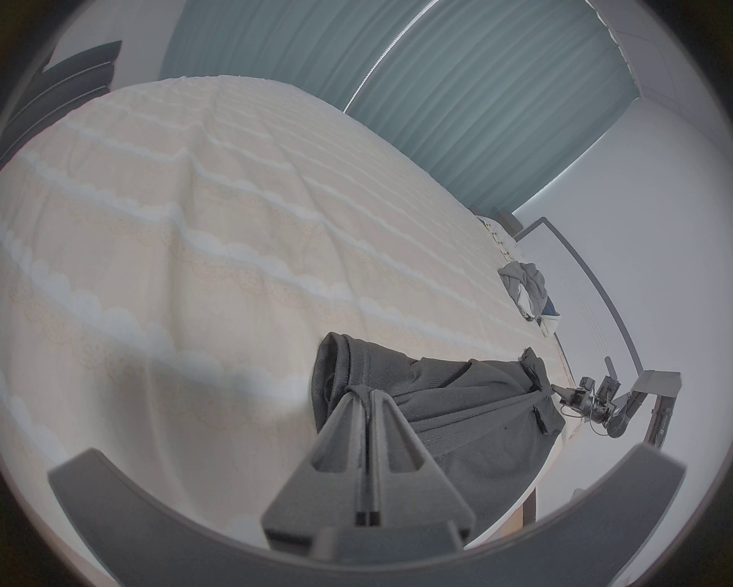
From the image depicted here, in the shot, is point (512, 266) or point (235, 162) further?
point (512, 266)

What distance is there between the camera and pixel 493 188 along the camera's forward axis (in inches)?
57.15

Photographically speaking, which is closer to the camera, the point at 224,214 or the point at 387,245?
the point at 224,214

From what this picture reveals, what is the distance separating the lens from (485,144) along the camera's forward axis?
113.5 cm

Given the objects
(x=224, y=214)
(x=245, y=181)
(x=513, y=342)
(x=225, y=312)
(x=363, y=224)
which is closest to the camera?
(x=225, y=312)

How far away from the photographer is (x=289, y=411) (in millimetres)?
94

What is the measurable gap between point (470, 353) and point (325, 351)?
0.205 meters

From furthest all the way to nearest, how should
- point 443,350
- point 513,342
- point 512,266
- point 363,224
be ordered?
point 512,266 → point 513,342 → point 363,224 → point 443,350

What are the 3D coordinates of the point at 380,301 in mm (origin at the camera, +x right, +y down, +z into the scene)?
(14, 8, 185)

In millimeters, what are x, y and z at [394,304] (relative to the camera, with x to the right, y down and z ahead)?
(29, 11, 195)

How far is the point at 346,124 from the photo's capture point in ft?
1.966

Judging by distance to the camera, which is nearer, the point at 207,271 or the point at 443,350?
the point at 207,271

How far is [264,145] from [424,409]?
0.354 m

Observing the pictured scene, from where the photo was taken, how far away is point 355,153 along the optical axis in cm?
41.1

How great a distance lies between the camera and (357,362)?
11.5 cm

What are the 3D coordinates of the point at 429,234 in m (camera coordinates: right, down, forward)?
(0.127, -0.117, 0.373)

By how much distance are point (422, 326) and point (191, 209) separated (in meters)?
0.234

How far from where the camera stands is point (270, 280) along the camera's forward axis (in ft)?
0.420

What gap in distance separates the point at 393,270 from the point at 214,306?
0.180 m

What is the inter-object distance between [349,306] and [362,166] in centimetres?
34.9

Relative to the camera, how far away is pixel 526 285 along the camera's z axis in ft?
1.999

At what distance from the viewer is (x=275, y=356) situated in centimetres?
10.6

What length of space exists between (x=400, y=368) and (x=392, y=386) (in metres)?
0.015
